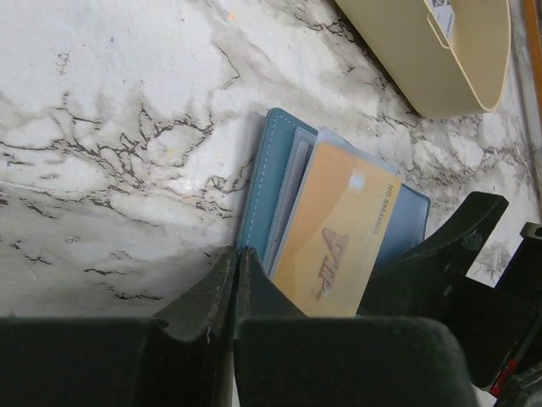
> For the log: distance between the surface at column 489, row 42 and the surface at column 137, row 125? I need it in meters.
0.266 m
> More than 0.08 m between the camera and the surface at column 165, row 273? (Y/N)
Y
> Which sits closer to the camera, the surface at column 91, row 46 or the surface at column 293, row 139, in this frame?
the surface at column 91, row 46
